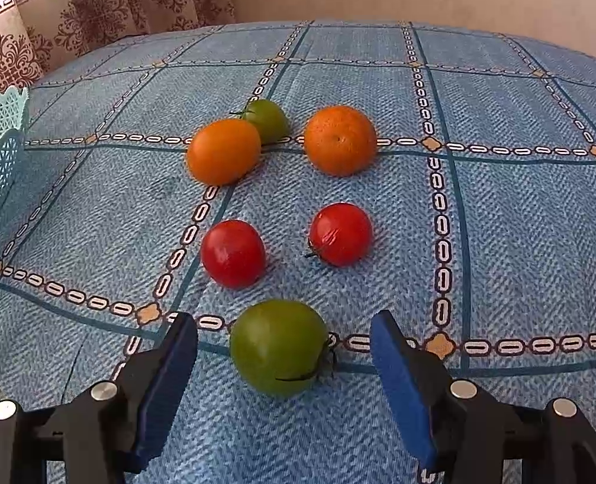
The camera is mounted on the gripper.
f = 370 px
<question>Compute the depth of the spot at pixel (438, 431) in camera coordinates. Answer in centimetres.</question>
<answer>6.8 centimetres from the camera.</answer>
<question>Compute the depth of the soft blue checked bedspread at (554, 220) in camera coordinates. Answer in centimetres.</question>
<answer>16.2 centimetres from the camera.</answer>
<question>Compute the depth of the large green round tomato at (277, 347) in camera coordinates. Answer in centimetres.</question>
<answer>11.3 centimetres from the camera.</answer>
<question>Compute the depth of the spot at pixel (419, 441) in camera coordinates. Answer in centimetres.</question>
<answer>6.9 centimetres from the camera.</answer>
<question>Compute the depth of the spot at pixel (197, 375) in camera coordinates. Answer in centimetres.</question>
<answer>13.5 centimetres from the camera.</answer>
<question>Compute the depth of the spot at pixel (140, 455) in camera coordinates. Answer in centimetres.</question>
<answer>6.1 centimetres from the camera.</answer>
